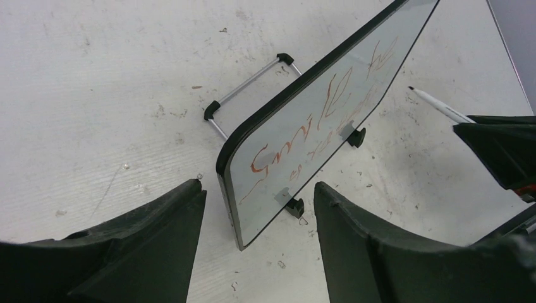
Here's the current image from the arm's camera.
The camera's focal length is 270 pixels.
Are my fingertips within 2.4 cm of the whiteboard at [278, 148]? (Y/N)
N
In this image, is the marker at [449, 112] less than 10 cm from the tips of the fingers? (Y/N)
N
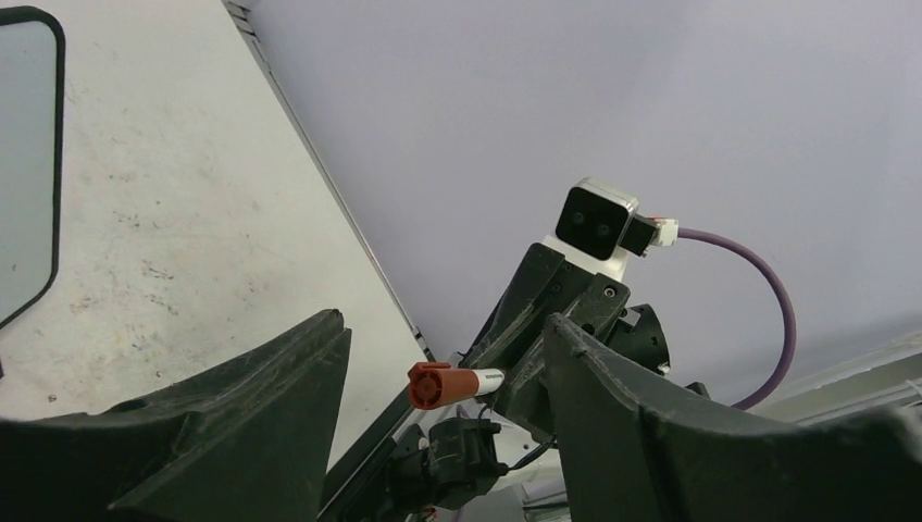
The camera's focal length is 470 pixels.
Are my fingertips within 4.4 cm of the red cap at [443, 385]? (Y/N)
Y
